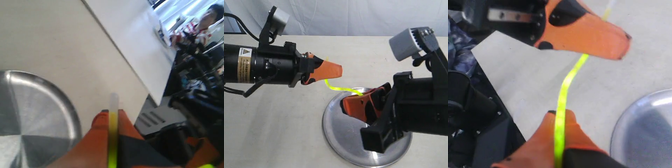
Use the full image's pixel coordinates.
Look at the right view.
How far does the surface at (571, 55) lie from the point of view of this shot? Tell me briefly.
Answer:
Close to 52.5 cm.
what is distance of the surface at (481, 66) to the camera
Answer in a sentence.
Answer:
That's 69.8 cm.
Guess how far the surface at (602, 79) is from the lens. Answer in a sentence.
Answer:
I'd say 43.0 cm.
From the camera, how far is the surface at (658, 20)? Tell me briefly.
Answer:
47.1 cm.
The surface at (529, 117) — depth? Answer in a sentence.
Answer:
That's 45.5 cm.
